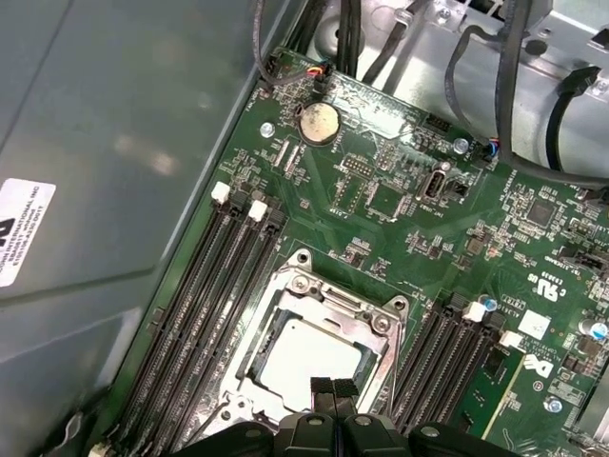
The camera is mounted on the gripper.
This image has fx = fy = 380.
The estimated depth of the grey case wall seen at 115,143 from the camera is 0.12 m.
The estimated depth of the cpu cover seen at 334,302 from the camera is 0.19 m.
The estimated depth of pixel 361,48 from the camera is 0.21 m.
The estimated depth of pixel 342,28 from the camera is 0.21 m.
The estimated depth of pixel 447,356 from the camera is 0.19 m.
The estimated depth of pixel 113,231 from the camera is 0.14 m.
